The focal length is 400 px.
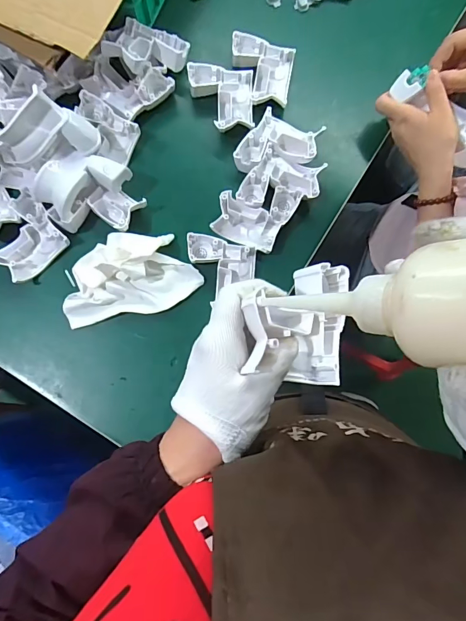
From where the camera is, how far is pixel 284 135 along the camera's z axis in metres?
0.563

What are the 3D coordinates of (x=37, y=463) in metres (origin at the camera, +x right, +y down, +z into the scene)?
(-0.393, 0.307, 0.802)

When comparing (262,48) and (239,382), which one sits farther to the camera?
(262,48)

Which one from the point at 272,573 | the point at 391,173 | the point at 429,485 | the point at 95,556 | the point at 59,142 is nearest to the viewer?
the point at 272,573

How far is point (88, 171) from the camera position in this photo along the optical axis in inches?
20.90

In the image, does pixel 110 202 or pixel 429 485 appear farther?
pixel 110 202

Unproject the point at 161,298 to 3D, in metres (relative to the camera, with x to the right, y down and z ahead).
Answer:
(-0.098, -0.016, 0.549)

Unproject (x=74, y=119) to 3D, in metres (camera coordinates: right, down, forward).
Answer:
(-0.199, -0.241, 0.504)

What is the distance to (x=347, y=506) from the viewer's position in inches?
7.95

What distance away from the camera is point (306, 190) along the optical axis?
1.796 ft

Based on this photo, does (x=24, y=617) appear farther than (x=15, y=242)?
No

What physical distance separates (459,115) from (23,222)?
61.0 centimetres

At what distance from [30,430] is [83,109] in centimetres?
64.8

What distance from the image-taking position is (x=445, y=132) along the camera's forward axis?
1.639ft

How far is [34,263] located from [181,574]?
482 mm

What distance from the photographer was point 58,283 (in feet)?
1.823

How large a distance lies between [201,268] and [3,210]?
29.2 centimetres

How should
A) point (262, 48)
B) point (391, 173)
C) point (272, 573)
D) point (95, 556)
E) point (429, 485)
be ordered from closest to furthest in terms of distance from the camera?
point (272, 573) → point (429, 485) → point (95, 556) → point (262, 48) → point (391, 173)

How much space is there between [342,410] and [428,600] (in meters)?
0.245

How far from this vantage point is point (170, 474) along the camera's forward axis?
251mm

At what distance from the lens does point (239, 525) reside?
7.59 inches

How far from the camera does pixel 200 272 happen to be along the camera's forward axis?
1.819 feet

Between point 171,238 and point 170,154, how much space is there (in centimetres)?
13.4
